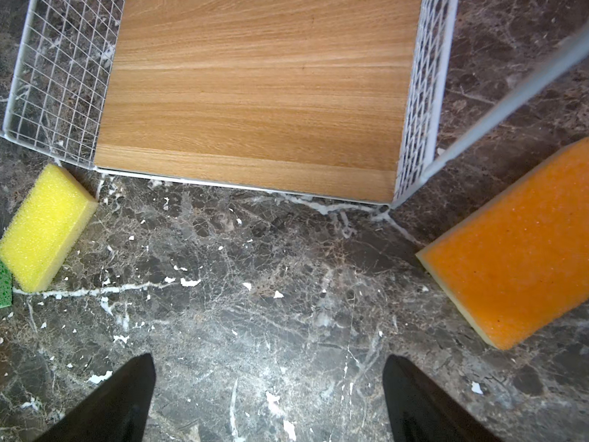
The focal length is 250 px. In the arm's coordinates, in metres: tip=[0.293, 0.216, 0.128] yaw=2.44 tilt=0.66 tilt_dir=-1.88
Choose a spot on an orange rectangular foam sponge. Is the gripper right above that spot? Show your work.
Orange rectangular foam sponge: pixel (533, 253)
Going straight down, the gripper lands at: (303, 313)
Offset right in the picture ≈ 0.145 m
Offset up in the picture ≈ 0.044 m
Picture right, in the arm's axes = (cos(yaw), sin(yaw)) = (cos(2.44), sin(2.44)) = (-0.764, 0.645)
Picture up, in the arm's axes = (-sin(yaw), cos(yaw)) = (-0.645, -0.764)
Move = offset right × picture right + offset up × picture up = 0.145 × (-0.764, 0.645) + 0.044 × (-0.645, -0.764) = (-0.139, 0.060) m
Target = tip + move = (0.293, 0.216) + (-0.139, 0.060) = (0.154, 0.276) m
Distance to move = √((-0.139)² + 0.060²) = 0.151 m
Lined up (within 0.02 m)? 0.151 ≥ 0.02, so no
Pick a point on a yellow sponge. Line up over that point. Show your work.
Yellow sponge: pixel (57, 209)
Going straight down, the gripper lands at: (303, 313)
Offset right in the picture ≈ -0.252 m
Offset up in the picture ≈ 0.092 m
Picture right, in the arm's axes = (cos(yaw), sin(yaw)) = (cos(2.44), sin(2.44)) = (-0.764, 0.645)
Picture up, in the arm's axes = (-sin(yaw), cos(yaw)) = (-0.645, -0.764)
Move = offset right × picture right + offset up × picture up = -0.252 × (-0.764, 0.645) + 0.092 × (-0.645, -0.764) = (0.133, -0.233) m
Target = tip + move = (0.293, 0.216) + (0.133, -0.233) = (0.426, -0.017) m
Distance to move = √(0.133² + (-0.233)²) = 0.268 m
Lined up already (within 0.02 m)? 0.268 ≥ 0.02, so no
